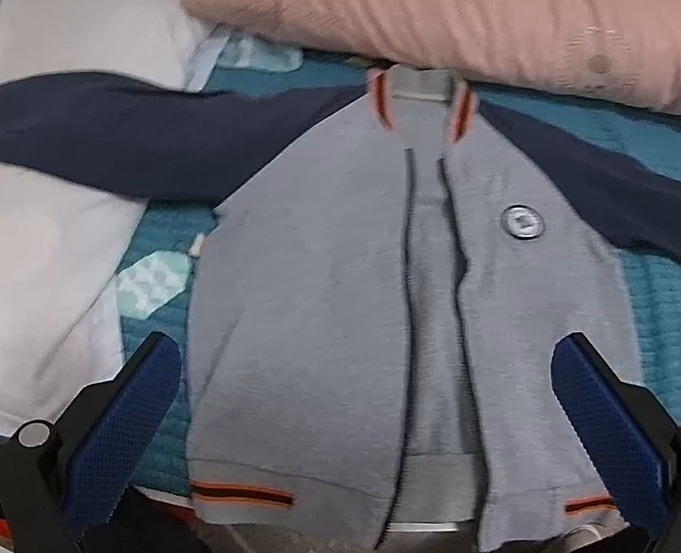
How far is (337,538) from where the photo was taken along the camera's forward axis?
0.385m

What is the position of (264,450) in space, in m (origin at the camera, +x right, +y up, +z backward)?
(-0.068, -0.156, -0.394)

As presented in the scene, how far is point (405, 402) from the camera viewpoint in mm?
425

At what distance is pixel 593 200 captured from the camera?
544 mm

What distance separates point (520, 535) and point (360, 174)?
1.439 ft

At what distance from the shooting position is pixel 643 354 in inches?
18.06

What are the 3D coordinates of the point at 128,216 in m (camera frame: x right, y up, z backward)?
(-0.231, 0.059, -0.469)

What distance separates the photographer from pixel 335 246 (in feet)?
1.628

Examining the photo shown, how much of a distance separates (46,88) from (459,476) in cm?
61.7

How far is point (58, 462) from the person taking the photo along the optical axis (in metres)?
0.073

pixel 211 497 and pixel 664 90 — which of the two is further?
pixel 664 90

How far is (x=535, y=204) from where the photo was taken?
1.789 ft

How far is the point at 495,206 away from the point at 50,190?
0.507 m

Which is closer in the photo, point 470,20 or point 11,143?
point 11,143

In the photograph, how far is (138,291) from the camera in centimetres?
45.4

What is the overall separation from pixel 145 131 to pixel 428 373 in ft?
1.318

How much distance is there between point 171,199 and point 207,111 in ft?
0.412

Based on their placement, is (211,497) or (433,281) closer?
(211,497)

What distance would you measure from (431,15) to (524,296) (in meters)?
0.371

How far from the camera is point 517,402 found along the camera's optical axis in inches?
16.75

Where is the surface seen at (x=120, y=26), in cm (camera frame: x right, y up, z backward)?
(-29.9, 31.8, -50.6)
